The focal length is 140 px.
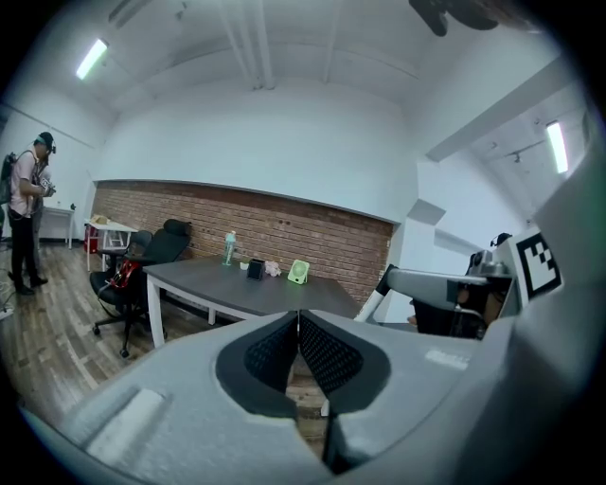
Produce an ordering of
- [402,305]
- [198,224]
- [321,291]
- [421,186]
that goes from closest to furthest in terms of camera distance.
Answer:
1. [321,291]
2. [421,186]
3. [402,305]
4. [198,224]

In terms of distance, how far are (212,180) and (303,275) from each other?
125.2 centimetres

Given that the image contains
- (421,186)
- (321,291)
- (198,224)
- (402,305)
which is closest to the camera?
(321,291)

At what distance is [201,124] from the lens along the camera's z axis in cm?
121.7

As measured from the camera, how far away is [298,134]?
1.240 metres

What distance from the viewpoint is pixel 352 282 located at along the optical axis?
54.13 inches

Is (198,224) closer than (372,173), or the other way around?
(372,173)

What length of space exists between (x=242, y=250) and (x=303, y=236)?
618 mm

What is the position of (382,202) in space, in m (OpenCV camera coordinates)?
(0.773, -0.374, 1.251)

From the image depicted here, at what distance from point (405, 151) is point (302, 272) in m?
1.742

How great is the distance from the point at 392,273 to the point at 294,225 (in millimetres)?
1254

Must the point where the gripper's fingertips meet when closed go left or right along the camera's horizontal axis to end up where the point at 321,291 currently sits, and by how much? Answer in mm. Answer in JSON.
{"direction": "right", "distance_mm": 124}

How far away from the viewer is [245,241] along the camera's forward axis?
135.9 cm

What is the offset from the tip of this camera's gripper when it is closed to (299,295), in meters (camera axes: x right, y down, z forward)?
(-0.022, 0.260, 0.684)

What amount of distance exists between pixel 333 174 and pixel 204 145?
1444 mm

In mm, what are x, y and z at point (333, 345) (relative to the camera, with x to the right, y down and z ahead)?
(18, 60, 70)

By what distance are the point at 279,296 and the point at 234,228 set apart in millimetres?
951

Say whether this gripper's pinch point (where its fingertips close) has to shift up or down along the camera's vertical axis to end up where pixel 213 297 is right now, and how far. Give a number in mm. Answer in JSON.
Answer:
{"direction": "down", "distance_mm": 184}

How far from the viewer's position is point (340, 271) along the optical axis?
1.373 metres

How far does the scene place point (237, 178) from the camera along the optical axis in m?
1.226

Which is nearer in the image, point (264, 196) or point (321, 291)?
point (321, 291)

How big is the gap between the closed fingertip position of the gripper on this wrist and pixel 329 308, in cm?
64.6

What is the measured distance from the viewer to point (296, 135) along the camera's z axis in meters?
1.239

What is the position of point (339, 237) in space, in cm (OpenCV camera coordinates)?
(36.8, -3.5, 137.8)

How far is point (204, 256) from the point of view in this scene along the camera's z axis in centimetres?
134.8

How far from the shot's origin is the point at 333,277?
137.1 centimetres

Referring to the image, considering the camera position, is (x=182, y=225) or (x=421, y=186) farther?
(x=182, y=225)
